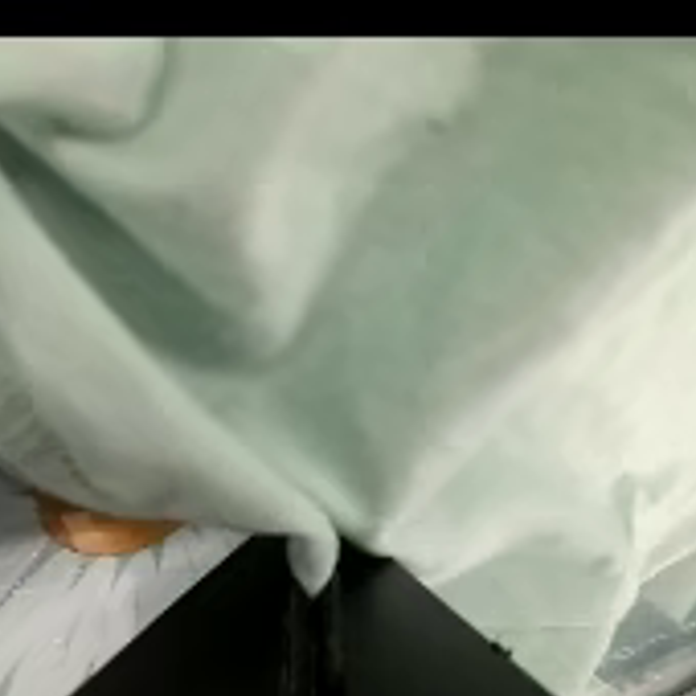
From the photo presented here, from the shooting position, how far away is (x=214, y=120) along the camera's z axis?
12.1cm

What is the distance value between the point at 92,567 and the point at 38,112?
7.3 centimetres

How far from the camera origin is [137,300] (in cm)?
13.0

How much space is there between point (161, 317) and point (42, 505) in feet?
0.10

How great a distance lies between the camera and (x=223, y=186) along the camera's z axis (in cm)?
12.4

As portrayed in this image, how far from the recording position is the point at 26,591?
14.3 centimetres

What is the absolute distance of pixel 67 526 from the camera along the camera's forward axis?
13.9cm

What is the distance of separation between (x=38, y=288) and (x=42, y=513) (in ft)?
0.12

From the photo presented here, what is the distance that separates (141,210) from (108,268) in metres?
0.01

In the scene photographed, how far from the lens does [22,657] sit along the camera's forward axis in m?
0.15

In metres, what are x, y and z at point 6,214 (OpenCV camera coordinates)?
(-0.038, -0.015, 0.109)

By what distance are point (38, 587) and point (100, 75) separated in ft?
0.25

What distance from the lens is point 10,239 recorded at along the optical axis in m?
0.11

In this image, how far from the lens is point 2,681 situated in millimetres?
151

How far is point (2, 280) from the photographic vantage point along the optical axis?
111mm

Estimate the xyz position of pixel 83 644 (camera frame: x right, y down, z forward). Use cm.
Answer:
(-4.3, 4.9, 15.9)

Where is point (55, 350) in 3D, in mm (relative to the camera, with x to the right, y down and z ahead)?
(-35, 0, 119)
